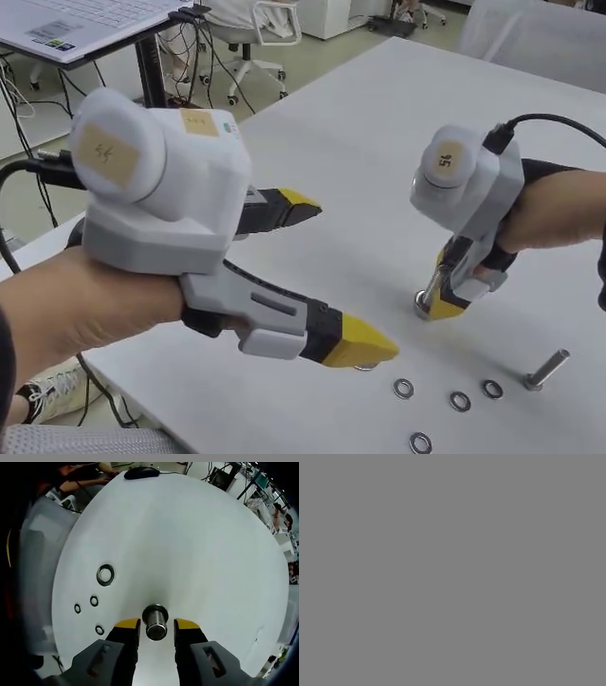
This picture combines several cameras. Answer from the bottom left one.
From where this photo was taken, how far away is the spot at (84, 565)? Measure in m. approximately 0.15 meters
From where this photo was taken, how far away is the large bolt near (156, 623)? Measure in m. approximately 0.08 meters
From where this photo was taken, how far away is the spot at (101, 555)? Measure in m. approximately 0.15 meters
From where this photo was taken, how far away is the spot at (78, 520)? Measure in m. approximately 0.17 meters
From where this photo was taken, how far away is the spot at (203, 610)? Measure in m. approximately 0.14 meters
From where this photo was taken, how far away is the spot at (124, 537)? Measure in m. approximately 0.16 meters
